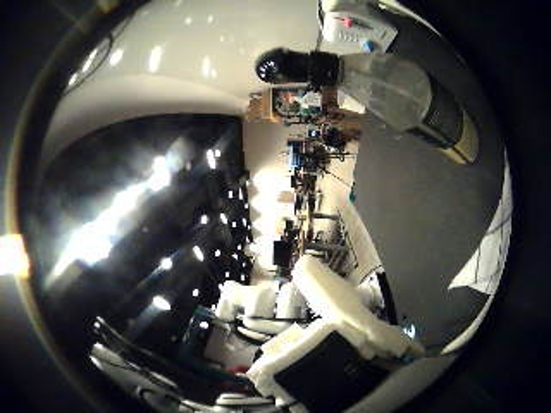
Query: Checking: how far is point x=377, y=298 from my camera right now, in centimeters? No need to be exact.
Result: I'd estimate 29 cm.
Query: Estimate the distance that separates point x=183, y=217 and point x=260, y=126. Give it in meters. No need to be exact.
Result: Estimated: 4.58 m.
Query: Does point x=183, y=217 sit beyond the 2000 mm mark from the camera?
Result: Yep
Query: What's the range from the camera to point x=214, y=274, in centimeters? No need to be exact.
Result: Approximately 462 cm.
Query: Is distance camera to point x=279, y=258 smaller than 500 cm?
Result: Yep
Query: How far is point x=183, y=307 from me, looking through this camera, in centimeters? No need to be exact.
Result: 295 cm, roughly.
